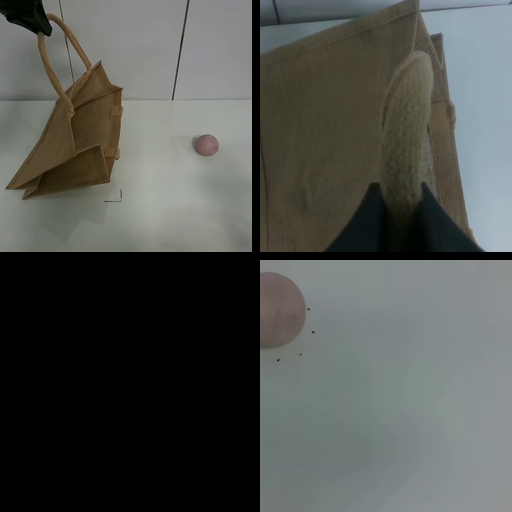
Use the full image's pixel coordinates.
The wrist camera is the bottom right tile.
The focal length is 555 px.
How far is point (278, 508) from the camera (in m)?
0.394
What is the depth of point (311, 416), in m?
0.447
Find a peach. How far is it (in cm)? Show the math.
Location: (267, 308)
Edges: (268, 272), (268, 347)
Size in pixels = 347 − 272 = 75 px
Actual size ≈ 6.5 cm
Depth = focal length × actual size / size in pixels = 555 × 6.5 / 75 = 48.1 cm
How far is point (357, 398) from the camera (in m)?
0.461
